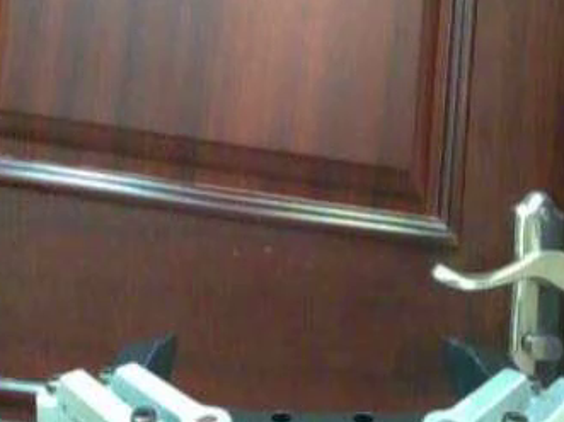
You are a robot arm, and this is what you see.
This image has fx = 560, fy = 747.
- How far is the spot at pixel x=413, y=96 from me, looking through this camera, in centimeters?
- About 46.8 centimeters
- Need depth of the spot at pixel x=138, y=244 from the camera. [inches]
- About 18.0 inches
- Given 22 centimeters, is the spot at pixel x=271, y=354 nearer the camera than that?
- No
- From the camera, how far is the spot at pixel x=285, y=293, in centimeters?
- About 46.2 centimeters
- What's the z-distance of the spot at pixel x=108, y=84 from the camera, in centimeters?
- About 45.8 centimeters
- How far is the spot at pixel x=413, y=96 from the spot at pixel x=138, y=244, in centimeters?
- About 24.8 centimeters
